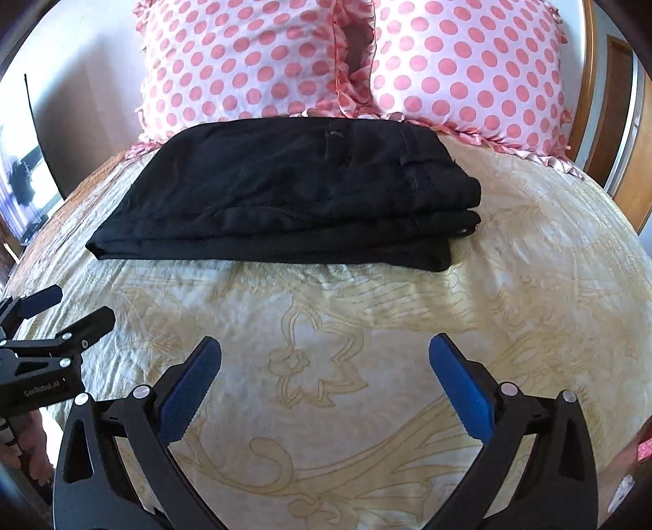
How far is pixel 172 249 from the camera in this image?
0.158 metres

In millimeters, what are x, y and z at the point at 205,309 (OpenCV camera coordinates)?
(-74, 27, 142)

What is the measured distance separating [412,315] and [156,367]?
6.00 inches

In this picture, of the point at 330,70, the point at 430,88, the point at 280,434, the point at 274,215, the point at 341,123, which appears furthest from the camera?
the point at 330,70

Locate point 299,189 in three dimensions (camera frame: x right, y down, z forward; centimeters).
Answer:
(-1.9, -5.5, 17.7)

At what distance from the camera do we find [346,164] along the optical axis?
19.2 centimetres

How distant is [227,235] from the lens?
15.2cm

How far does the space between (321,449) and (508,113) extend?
0.463 meters

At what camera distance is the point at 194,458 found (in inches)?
3.29

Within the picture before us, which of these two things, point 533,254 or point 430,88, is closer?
point 533,254

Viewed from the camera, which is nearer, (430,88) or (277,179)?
(277,179)

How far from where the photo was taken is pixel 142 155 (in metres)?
0.378

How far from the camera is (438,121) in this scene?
0.320m

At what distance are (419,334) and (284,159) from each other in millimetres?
172

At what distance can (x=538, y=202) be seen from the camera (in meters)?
0.210

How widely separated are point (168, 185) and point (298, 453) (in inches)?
10.13

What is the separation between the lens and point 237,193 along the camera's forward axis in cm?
18.5

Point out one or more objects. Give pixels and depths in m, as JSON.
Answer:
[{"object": "pants", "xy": [294, 192], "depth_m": 0.176}]
